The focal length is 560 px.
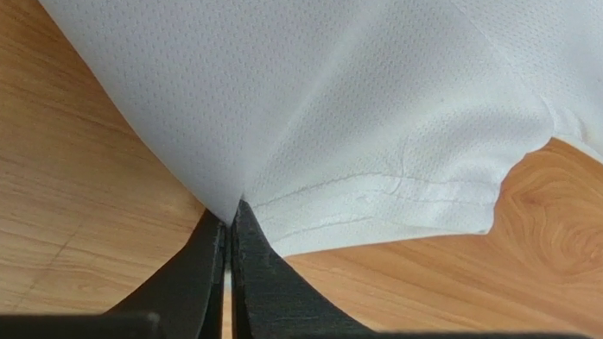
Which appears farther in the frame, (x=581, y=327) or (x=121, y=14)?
(x=581, y=327)

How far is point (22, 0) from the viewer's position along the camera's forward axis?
0.342 feet

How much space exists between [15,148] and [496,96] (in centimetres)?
14.0

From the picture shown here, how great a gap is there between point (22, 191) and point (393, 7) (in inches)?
4.13

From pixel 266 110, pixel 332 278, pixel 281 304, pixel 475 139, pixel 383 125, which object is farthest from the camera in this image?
pixel 332 278

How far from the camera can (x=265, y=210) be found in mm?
172

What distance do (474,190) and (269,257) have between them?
0.123 metres

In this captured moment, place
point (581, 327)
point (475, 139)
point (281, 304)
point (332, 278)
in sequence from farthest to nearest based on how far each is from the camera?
point (581, 327), point (332, 278), point (475, 139), point (281, 304)

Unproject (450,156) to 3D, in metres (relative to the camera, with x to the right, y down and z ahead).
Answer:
(0.048, -0.004, 0.191)

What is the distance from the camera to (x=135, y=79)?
127 millimetres

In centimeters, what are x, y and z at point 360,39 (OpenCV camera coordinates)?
(1.5, -3.4, 14.7)

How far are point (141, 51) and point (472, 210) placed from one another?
140mm

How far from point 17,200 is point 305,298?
0.285 ft

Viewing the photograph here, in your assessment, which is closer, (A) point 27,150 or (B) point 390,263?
(A) point 27,150

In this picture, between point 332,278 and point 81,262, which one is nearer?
point 81,262

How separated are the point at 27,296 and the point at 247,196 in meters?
0.071

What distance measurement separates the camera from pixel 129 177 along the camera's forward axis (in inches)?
5.67

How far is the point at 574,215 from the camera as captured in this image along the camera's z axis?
253 millimetres

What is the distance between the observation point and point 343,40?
5.70 inches

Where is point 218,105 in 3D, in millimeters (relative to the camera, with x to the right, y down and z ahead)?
(-22, -16, 142)

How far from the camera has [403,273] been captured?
22.9 cm

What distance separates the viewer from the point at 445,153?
0.189 metres

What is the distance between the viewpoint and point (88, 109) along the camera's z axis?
126 millimetres
